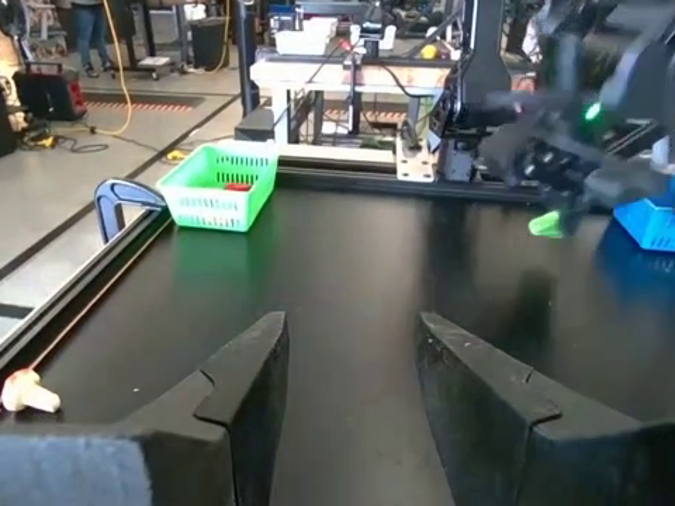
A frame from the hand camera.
Q: The point at column 311, row 432 closer than 7 in to the lens? True or false?
A: false
Q: Tell me which of the point at column 62, row 311 and the point at column 311, row 234 sits nearer to the lens. Tell me briefly.
A: The point at column 62, row 311, by the look of it.
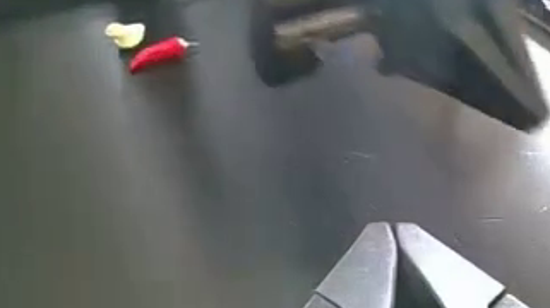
Q: The point at column 266, row 207 closer than 30 in to the lens? True or false?
A: true
Q: Tell me which of the point at column 372, row 88 and the point at column 304, row 28 sits nearer to the lens. Tell me briefly.
A: The point at column 304, row 28, by the look of it.
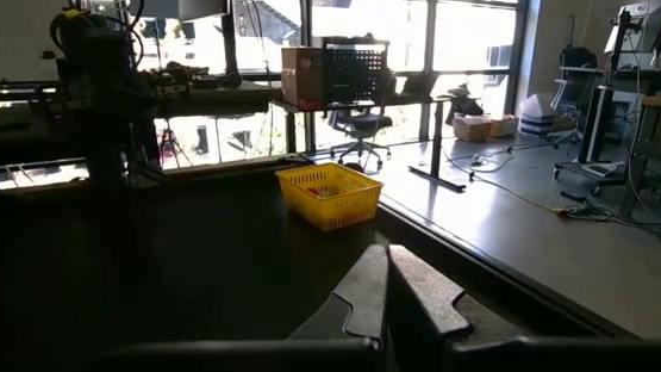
Q: The point at column 228, row 295 closer than 30 in to the lens? True or false?
A: true
Q: Tell me which of the point at column 130, row 276 and the point at column 594, row 200 sits nearer to the lens. Tell me briefly.
A: The point at column 130, row 276, by the look of it.
